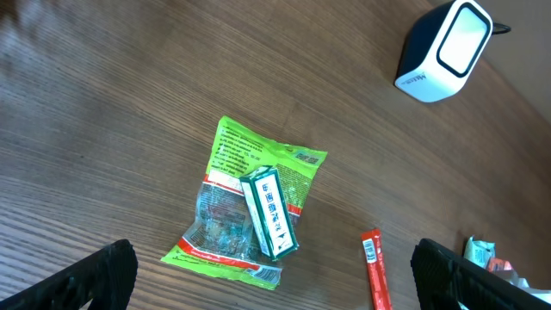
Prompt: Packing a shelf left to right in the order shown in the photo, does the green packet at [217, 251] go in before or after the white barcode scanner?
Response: before

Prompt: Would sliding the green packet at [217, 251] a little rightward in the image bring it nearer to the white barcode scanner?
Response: yes

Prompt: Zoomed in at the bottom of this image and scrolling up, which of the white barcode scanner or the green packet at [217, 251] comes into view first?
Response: the green packet

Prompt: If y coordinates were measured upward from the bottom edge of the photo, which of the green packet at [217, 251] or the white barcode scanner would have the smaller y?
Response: the green packet

